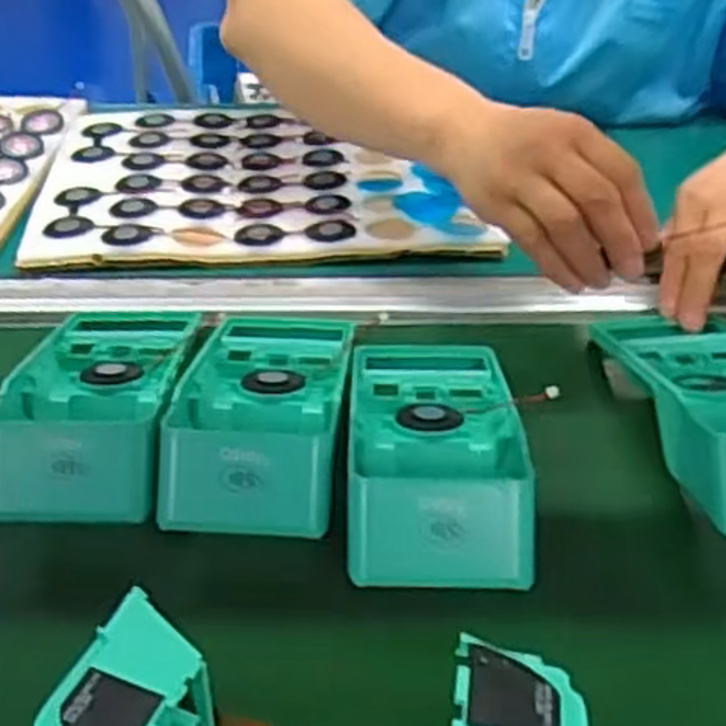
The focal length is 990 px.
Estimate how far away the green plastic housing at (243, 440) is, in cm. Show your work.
Edges: (254, 317), (254, 535)
Actual span ≈ 11.2 cm
Apparent span = 535 - 317 = 218 px
Depth = focal length × actual span / apparent span = 990 × 11.2 / 218 = 50.9 cm
